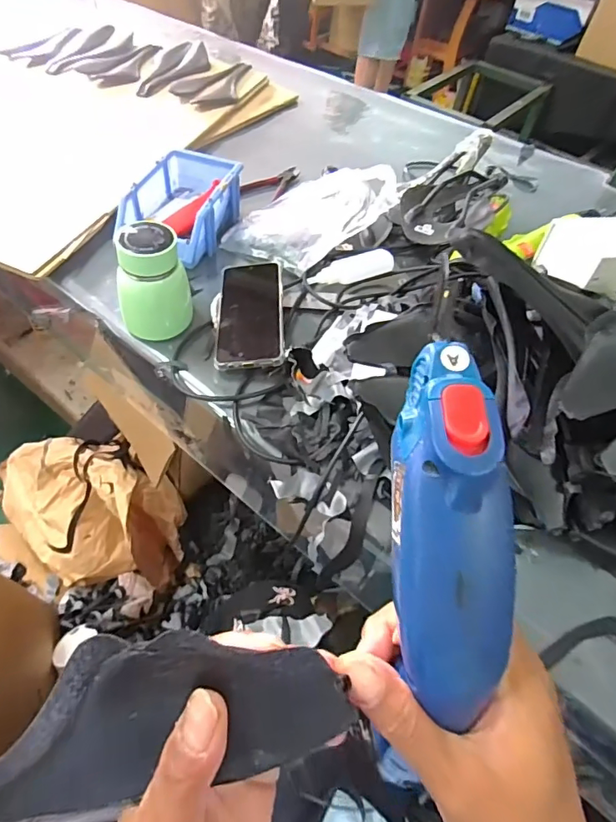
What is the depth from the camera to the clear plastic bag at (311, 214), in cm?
62.4
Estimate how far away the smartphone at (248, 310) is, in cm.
57.8
